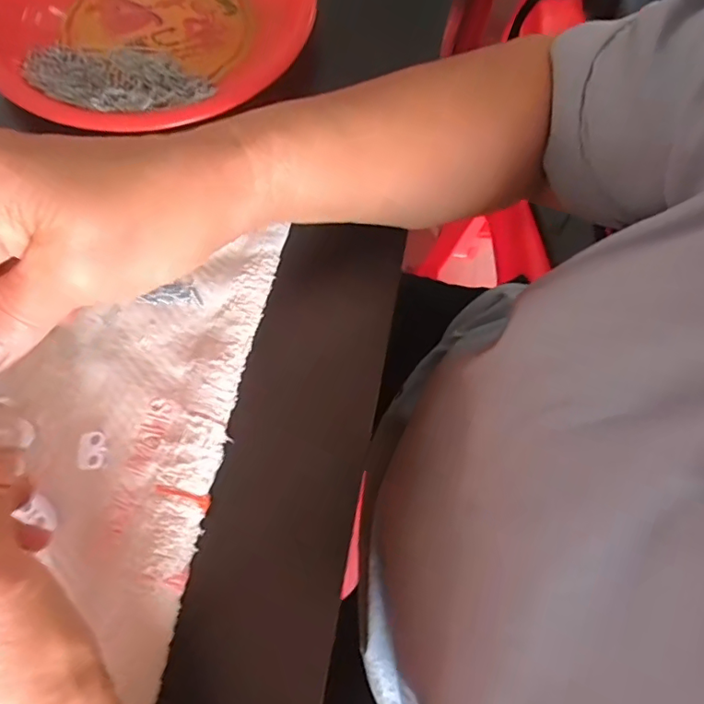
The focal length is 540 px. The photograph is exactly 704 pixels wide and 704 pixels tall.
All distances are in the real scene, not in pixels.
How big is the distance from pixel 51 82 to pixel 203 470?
0.27 meters

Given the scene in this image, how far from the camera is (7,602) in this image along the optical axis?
15.0 cm

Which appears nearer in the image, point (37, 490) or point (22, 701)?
point (22, 701)

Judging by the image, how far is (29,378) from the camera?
0.27m

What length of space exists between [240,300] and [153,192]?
12.0cm

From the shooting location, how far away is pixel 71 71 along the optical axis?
0.34m

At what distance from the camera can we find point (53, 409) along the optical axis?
26.7 centimetres

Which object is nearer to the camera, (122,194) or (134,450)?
(122,194)

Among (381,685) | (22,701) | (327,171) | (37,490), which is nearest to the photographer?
(22,701)

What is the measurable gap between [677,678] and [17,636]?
19.1 centimetres

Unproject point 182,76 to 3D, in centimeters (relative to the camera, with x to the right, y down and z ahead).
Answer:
(-11.5, -18.7, 35.0)

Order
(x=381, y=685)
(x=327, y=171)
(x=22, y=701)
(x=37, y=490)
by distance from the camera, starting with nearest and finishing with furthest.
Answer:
1. (x=22, y=701)
2. (x=327, y=171)
3. (x=37, y=490)
4. (x=381, y=685)

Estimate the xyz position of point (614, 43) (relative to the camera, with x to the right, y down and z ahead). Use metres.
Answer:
(0.125, -0.147, 0.253)

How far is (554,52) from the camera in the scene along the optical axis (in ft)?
0.91

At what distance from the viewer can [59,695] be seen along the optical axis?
0.512ft

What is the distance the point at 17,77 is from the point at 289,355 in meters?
0.25

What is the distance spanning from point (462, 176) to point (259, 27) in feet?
0.69

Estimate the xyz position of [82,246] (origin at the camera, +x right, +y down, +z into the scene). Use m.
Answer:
(-0.084, -0.033, 0.162)

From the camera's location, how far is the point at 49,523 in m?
0.25

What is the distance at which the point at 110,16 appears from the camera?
1.212 feet

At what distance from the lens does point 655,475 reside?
18.7 centimetres

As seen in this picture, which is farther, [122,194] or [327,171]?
[327,171]

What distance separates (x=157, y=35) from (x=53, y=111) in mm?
101
